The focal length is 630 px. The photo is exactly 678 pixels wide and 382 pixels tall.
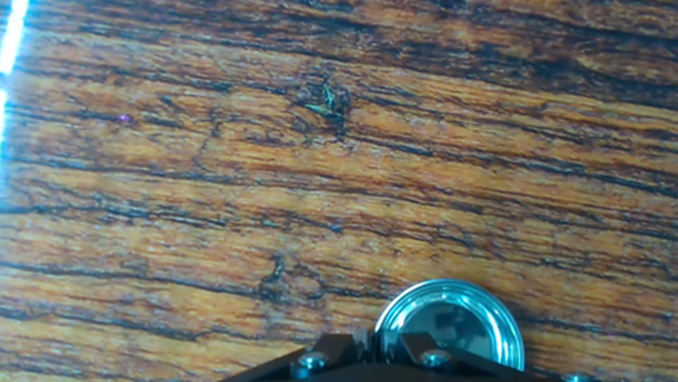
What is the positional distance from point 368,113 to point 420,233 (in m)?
0.06

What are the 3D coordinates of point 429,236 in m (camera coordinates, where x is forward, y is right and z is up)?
(0.269, 0.038, -0.019)

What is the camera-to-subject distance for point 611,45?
26.0cm

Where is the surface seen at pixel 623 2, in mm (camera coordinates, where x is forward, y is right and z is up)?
(259, 120, 80)

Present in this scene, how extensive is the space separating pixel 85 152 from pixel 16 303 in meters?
0.07

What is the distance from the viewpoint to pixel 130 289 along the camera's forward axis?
11.06 inches

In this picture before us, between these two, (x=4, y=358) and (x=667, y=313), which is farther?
(x=4, y=358)

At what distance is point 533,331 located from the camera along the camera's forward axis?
0.875ft

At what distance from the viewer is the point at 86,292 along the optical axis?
282 mm

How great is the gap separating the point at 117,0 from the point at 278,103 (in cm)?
8.1

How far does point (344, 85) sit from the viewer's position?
0.27m

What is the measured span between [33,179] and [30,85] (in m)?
0.04

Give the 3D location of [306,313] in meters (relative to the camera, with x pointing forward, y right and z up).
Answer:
(0.275, -0.014, -0.052)

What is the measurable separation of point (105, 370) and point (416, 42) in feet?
0.63

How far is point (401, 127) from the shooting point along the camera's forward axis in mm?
269

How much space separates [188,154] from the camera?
0.28 m

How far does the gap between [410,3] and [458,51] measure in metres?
0.03

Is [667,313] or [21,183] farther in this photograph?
[21,183]

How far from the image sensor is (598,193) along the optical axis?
0.861ft

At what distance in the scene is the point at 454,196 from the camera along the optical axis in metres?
0.27

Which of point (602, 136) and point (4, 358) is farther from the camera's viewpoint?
point (4, 358)
